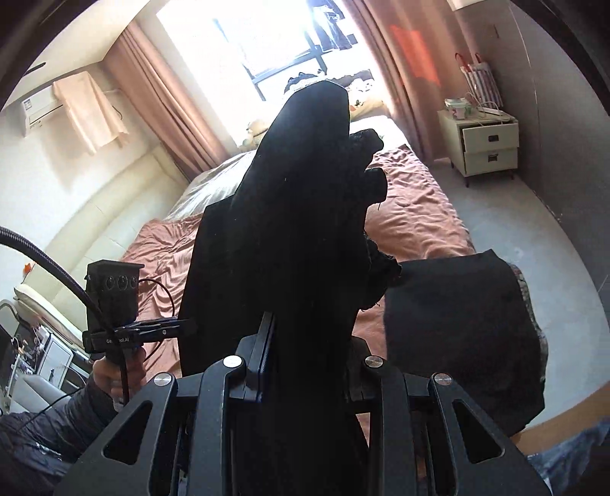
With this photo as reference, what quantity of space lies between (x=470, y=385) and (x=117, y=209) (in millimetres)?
1934

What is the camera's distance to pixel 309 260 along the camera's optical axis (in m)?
0.10

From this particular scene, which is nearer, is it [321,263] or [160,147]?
[321,263]

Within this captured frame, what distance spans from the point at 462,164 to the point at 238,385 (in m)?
1.44

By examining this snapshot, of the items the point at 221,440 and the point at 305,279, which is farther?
the point at 305,279

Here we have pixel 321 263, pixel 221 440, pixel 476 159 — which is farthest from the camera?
pixel 476 159

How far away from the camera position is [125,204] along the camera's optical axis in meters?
1.38

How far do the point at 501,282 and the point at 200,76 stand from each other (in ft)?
7.04

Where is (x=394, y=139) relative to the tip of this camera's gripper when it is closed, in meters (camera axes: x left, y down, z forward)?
(-0.399, -0.555, 0.767)

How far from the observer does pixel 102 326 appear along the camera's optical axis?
0.15 meters

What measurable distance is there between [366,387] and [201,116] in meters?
2.05

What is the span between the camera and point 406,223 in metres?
0.48

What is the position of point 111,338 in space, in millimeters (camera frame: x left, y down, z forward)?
(165, 68, 149)

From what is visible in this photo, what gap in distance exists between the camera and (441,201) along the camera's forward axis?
491mm

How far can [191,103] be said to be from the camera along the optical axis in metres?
1.43

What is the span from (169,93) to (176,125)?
0.28 m

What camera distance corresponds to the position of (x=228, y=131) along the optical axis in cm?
165.6

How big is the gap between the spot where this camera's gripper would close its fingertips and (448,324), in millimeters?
203

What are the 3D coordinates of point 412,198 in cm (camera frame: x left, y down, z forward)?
(-26.6, -14.5, 52.3)

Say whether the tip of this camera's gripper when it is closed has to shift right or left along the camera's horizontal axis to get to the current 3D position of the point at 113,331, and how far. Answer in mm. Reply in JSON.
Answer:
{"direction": "left", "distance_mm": 167}

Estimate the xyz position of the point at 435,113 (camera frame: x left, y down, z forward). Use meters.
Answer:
(-0.854, -0.931, 1.148)

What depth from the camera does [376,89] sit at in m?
1.24

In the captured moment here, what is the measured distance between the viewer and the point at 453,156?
1120 mm

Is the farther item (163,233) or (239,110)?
(239,110)

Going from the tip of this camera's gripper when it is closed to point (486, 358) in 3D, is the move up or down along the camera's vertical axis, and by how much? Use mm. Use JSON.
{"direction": "down", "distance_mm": 68}

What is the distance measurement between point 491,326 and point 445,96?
1559mm

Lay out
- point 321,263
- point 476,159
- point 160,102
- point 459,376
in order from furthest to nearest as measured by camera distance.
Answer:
1. point 160,102
2. point 476,159
3. point 459,376
4. point 321,263
